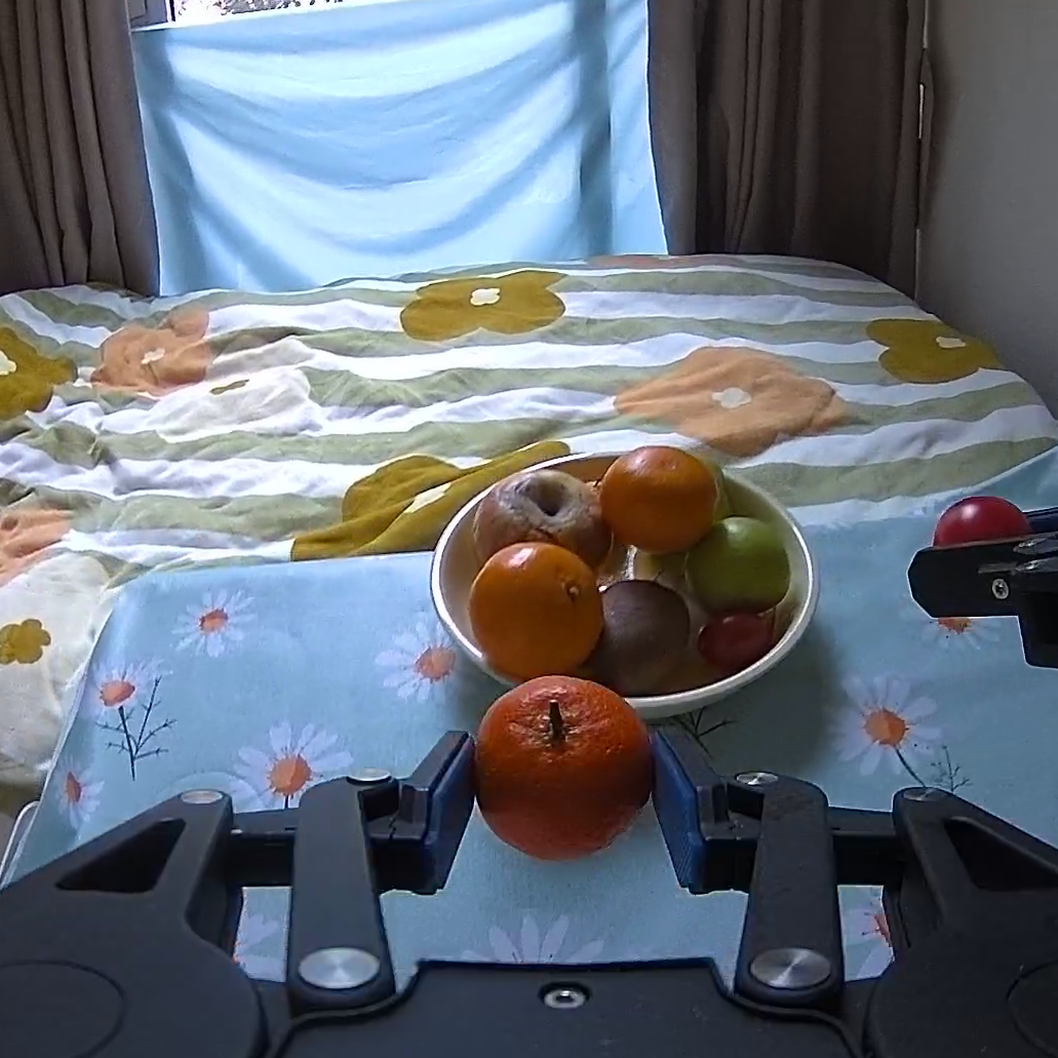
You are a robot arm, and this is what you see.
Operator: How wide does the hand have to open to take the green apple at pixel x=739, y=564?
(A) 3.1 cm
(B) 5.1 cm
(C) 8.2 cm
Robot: (B) 5.1 cm
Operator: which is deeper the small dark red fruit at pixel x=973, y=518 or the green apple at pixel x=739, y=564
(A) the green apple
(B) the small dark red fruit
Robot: (A) the green apple
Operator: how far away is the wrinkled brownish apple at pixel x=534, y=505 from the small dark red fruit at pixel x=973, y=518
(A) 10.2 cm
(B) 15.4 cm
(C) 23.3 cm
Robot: (C) 23.3 cm
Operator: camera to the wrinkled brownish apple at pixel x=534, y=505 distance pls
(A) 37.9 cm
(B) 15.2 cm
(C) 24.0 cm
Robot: (A) 37.9 cm
